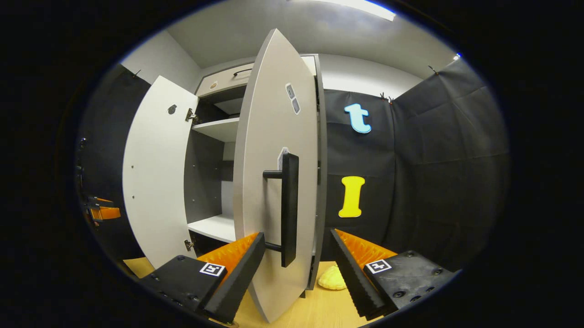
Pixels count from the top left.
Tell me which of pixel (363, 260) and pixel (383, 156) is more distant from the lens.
pixel (383, 156)
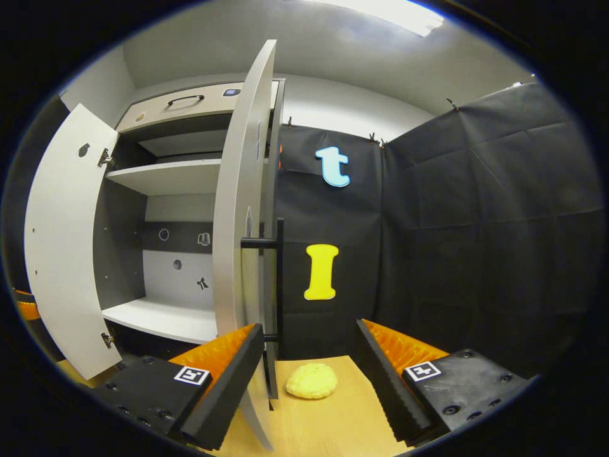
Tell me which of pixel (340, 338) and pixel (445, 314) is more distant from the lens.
pixel (340, 338)
